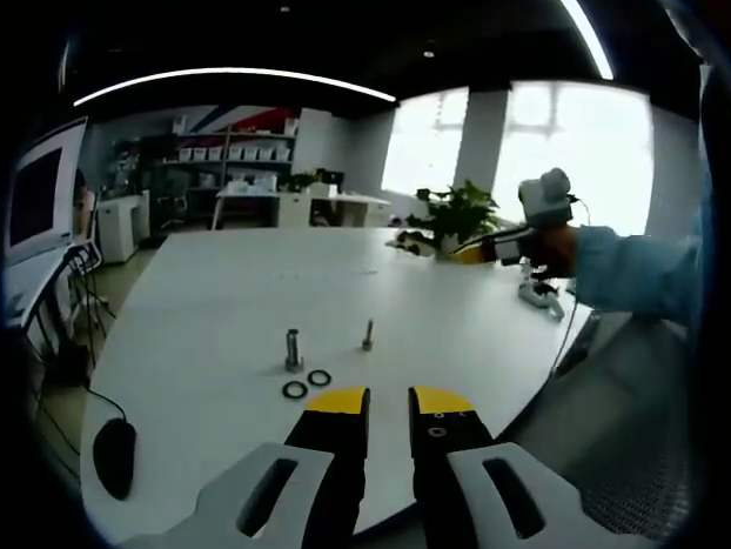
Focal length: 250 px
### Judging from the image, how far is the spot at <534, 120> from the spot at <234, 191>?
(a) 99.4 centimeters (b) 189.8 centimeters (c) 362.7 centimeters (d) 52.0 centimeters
(c)

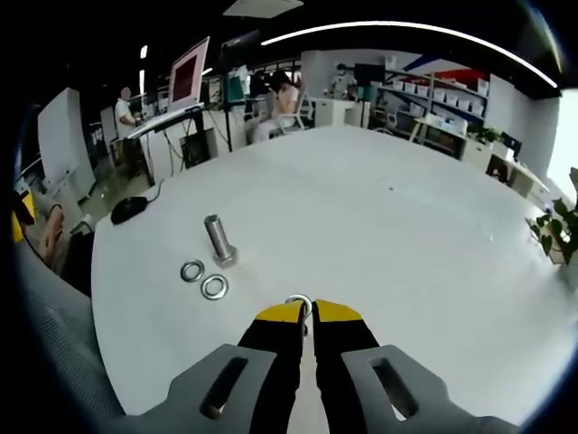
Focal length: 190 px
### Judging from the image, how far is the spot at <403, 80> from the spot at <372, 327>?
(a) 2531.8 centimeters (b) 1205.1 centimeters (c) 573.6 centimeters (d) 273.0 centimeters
(c)

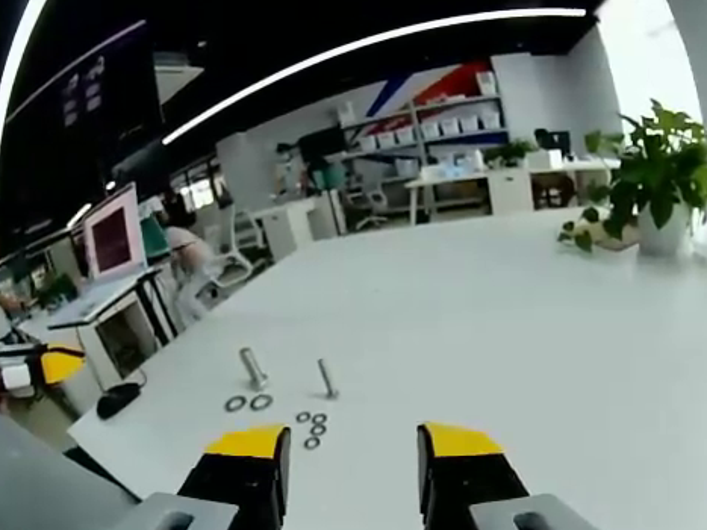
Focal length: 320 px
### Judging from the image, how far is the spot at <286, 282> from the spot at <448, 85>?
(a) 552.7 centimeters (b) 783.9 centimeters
(a)

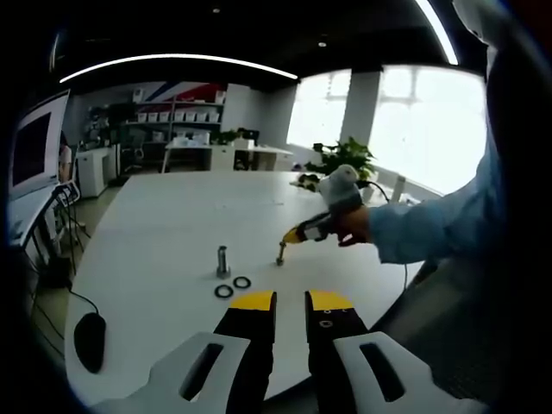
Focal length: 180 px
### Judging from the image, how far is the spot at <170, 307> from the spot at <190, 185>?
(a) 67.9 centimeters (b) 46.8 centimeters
(a)

